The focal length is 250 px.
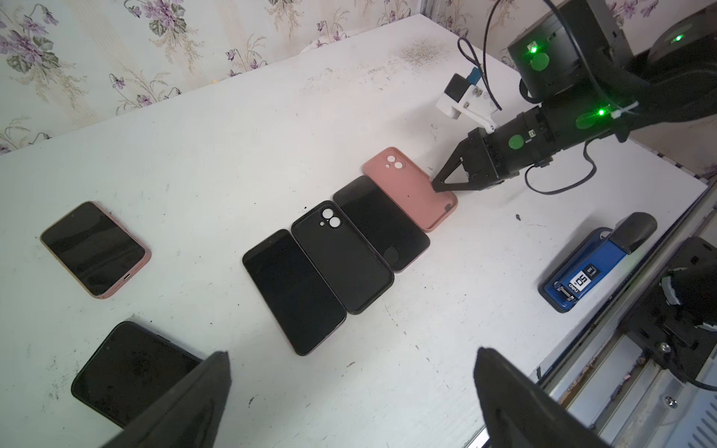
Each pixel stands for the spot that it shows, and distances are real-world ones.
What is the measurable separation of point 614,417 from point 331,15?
838 millimetres

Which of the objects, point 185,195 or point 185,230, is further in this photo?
point 185,195

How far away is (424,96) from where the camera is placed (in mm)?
523

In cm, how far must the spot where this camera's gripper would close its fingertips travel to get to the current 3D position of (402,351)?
22.0

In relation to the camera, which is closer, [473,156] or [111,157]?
[473,156]

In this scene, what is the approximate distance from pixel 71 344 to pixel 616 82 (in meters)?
0.601

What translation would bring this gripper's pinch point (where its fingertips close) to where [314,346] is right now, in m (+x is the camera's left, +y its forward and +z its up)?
(0.045, 0.191, -0.083)

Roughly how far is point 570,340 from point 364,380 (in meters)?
0.255

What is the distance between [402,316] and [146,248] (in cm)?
35.4

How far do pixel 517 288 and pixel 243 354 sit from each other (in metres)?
0.345

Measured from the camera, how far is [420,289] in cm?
32.4

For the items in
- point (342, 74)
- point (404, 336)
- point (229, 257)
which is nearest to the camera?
point (404, 336)

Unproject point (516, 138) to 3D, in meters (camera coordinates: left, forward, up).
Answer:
(-0.186, 0.287, 0.089)

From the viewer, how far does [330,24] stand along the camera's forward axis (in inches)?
25.41

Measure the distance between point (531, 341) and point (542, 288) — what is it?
0.066 metres

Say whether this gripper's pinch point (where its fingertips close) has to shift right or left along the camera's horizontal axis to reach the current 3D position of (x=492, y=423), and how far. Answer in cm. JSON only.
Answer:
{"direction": "right", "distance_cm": 4.7}

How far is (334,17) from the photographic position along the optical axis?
642mm

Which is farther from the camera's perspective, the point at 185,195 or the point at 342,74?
the point at 342,74

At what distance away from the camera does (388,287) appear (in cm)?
32.2

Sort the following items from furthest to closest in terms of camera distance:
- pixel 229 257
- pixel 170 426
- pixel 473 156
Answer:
pixel 229 257 > pixel 473 156 > pixel 170 426

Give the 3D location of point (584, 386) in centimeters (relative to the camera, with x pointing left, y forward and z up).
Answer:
(-25.0, 27.2, -16.8)

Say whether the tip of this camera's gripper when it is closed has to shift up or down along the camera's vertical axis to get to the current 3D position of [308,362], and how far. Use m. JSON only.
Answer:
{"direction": "down", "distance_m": 0.099}

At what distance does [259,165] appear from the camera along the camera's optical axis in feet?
1.403

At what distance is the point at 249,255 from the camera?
33.9 cm

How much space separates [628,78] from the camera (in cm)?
20.5

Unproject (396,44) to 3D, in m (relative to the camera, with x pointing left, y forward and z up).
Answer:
(-0.107, 0.631, 0.415)

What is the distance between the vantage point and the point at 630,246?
29.3 cm
